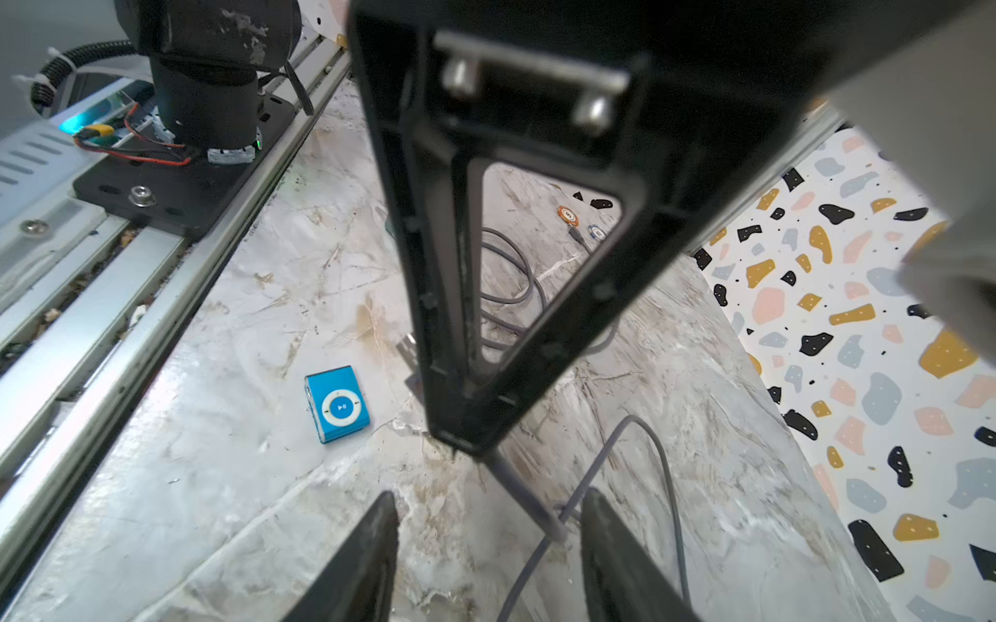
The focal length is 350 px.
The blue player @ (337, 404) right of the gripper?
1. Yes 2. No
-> 2. No
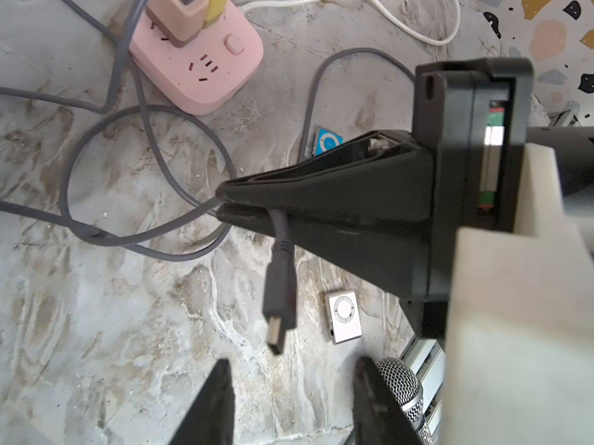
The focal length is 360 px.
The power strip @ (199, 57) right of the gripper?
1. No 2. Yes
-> 1. No
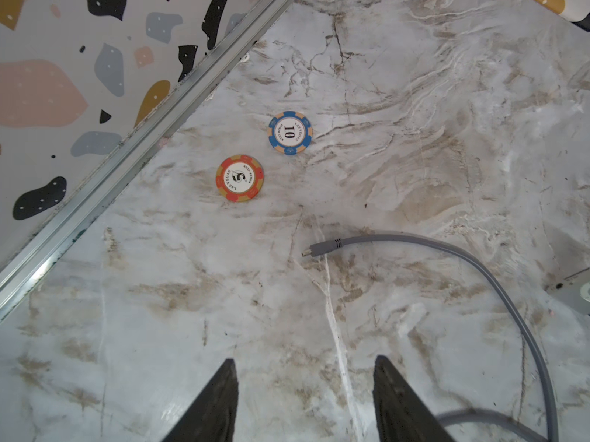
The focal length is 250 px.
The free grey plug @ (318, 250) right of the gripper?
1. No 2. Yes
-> 2. Yes
